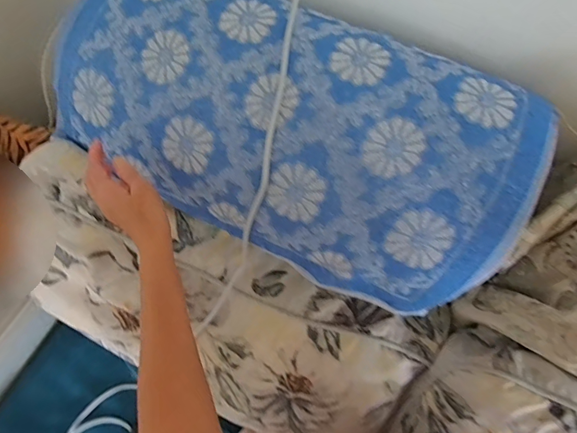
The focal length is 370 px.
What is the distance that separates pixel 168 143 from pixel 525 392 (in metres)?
0.614

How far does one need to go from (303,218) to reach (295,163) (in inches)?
2.83

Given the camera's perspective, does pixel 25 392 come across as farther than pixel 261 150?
Yes

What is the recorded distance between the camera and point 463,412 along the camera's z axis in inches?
23.50

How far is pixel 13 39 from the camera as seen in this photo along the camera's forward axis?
2.429ft

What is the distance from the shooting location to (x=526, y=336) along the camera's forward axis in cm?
56.2

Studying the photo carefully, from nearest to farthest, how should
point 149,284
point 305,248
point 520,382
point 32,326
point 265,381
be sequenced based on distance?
1. point 149,284
2. point 305,248
3. point 520,382
4. point 265,381
5. point 32,326

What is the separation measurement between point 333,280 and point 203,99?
30.3 cm

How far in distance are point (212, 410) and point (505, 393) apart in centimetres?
43.8

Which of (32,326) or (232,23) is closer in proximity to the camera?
(232,23)

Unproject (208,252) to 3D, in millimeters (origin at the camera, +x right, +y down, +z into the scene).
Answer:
(-137, 60, 638)

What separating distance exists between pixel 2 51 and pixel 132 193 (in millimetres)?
618

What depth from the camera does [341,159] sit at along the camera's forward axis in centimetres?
45.1

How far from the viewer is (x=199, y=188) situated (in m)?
0.508

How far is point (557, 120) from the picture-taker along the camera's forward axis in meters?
0.477

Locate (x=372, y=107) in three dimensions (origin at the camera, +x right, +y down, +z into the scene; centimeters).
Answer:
(10.2, -13.5, 44.9)

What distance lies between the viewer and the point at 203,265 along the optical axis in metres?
0.638

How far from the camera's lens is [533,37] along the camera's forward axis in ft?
1.684

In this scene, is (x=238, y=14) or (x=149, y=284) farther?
(x=238, y=14)

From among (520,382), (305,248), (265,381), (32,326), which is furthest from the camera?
(32,326)

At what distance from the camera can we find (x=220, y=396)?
67.3 centimetres

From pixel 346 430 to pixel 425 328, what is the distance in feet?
0.750

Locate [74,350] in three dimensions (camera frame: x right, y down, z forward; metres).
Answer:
(-0.468, 0.289, 0.818)
